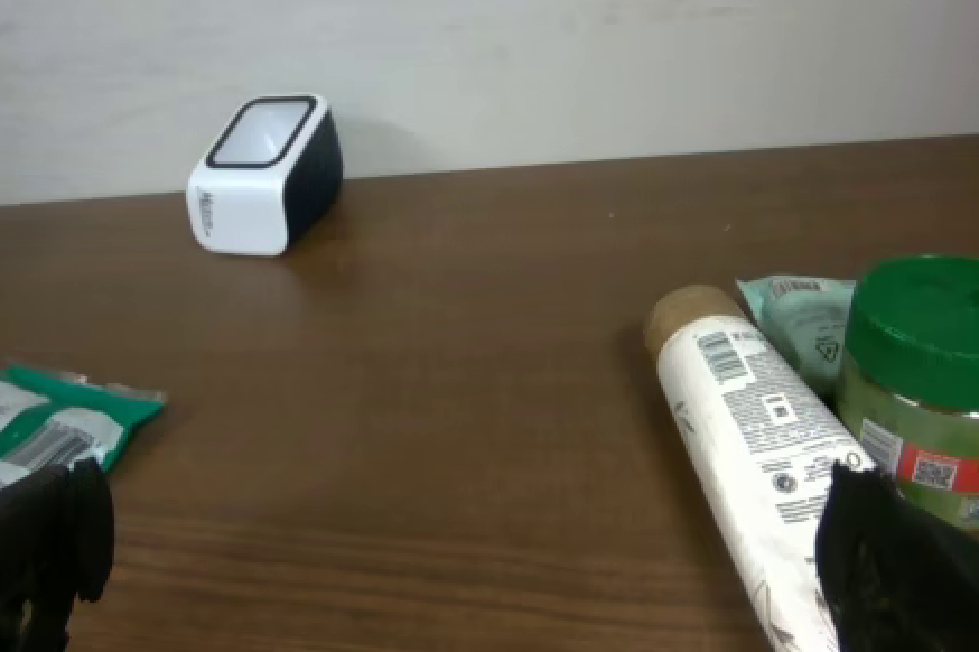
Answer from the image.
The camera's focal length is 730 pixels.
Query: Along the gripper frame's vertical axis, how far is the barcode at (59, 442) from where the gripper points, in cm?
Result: down: 17.8 cm
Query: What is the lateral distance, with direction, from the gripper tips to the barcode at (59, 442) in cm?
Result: left: 20.1 cm
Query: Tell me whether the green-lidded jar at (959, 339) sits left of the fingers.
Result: nope
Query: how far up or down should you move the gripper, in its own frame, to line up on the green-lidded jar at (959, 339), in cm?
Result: down: 5.5 cm
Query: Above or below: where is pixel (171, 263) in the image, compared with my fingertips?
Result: above
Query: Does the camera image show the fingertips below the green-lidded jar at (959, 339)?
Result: yep
